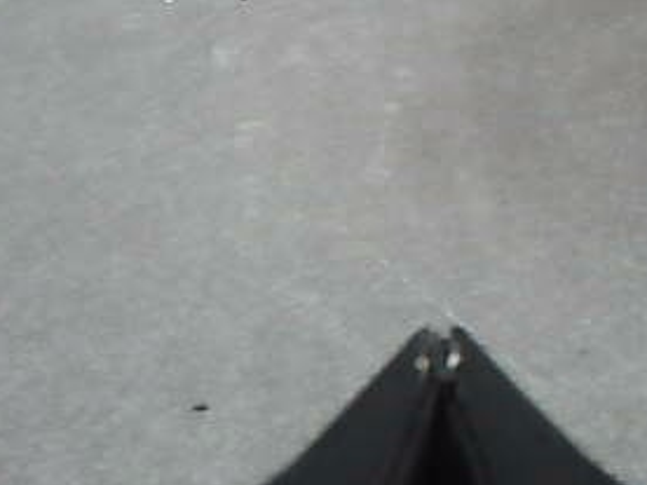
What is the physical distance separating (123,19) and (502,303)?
0.248 meters

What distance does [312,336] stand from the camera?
0.298 metres

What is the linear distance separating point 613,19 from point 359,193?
13.9cm

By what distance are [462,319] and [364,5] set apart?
196 millimetres

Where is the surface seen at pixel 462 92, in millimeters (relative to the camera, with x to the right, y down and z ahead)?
(50, -54, 381)

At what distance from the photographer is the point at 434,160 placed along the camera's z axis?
35.1 cm

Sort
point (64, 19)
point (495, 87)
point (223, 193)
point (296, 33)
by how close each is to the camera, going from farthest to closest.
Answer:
point (64, 19), point (296, 33), point (495, 87), point (223, 193)

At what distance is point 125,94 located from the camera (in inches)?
16.35

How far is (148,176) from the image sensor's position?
1.213 ft

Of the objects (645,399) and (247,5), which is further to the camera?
(247,5)

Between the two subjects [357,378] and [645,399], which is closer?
[645,399]

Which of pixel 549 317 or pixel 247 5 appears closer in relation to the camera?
pixel 549 317

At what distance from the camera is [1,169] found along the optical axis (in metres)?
0.388

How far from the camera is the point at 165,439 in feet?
0.916

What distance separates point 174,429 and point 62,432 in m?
0.029

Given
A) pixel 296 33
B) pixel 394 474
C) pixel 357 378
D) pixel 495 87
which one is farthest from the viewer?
pixel 296 33

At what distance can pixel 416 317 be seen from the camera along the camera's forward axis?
29.6cm

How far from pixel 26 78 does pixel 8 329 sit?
149mm

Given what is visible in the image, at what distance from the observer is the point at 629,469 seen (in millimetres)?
246

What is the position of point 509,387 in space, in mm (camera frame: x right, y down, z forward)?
(20, 16, 115)

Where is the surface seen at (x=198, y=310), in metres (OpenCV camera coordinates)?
(-0.035, 0.019, 0.314)

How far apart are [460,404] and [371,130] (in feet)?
0.879

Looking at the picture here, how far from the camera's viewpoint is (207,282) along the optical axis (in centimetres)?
32.3
